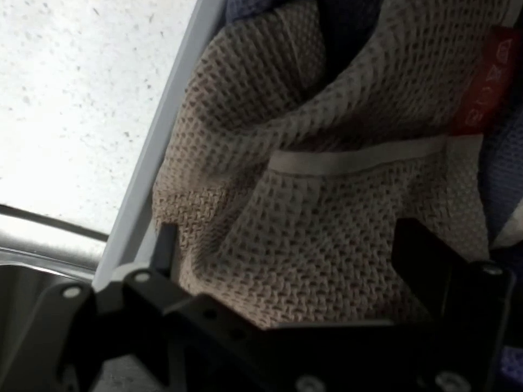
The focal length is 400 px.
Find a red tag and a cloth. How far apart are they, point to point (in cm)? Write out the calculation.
Red tag: pixel (490, 83), depth ≈ 16.5 cm
Cloth: pixel (293, 267), depth ≈ 15.8 cm
Difference across the image ≈ 11.2 cm
Depth difference = 16.5 - 15.8 = 0.7 cm
Total distance = √(difference across the image² + depth difference²) = √(11.2² + 0.7²) = 11.2 cm
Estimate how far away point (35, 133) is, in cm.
22.7
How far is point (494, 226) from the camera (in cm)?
19.0
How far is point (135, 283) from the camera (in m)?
0.11
